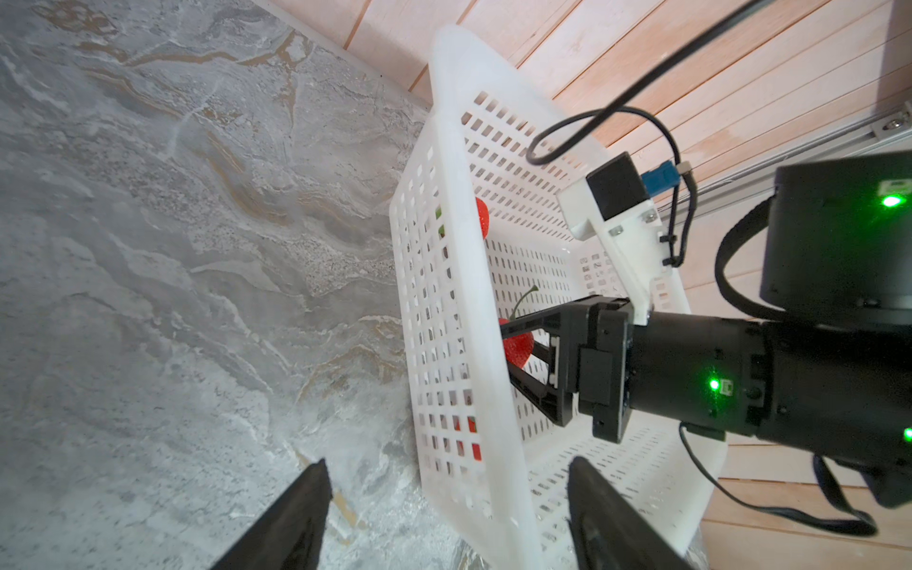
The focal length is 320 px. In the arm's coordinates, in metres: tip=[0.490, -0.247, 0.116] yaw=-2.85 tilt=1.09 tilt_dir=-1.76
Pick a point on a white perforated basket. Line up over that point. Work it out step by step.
White perforated basket: pixel (495, 456)
Spot straight below the gripper: (320, 463)
Gap right in the picture ≈ 0.020 m
Gap up in the picture ≈ 0.003 m
Picture right, in the arm's axes = (cos(yaw), sin(yaw)) = (cos(-2.85), sin(-2.85)) = (-0.958, -0.287)
Picture up, in the arm's axes = (-sin(yaw), cos(yaw)) = (0.287, -0.958)
Move = gap right × picture right + gap up × picture up = 0.020 × (-0.958, -0.287) + 0.003 × (0.287, -0.958) = (-0.018, -0.009) m
Target = tip + move = (0.490, -0.247) + (-0.018, -0.009) = (0.472, -0.256) m
Distance to move = √((-0.018)² + (-0.009)²) = 0.02012 m
Lined up to begin with (within 0.02 m)? 0.02012 ≥ 0.02, so no
